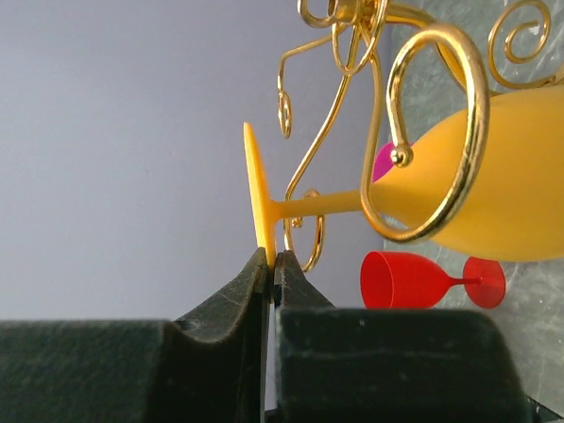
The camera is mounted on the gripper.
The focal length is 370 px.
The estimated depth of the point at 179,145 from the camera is 0.670 m.
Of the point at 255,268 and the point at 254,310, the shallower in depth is the point at 254,310.
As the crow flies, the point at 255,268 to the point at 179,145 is 0.595 m.
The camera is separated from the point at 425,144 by 0.157 m.
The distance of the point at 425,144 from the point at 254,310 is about 0.110 m.
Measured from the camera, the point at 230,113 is 0.687 m away.
